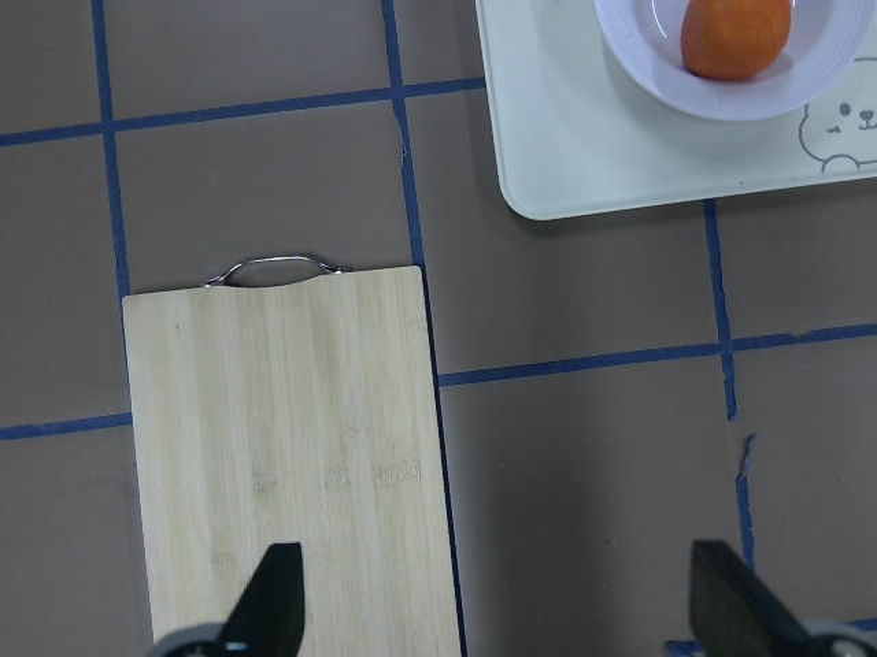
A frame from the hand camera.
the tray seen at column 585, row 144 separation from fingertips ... 42.5 cm
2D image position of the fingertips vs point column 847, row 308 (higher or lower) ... lower
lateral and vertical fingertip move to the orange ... 19.2 cm to the right, 23.3 cm up
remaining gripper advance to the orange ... 32.2 cm
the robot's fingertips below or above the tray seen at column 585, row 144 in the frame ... below
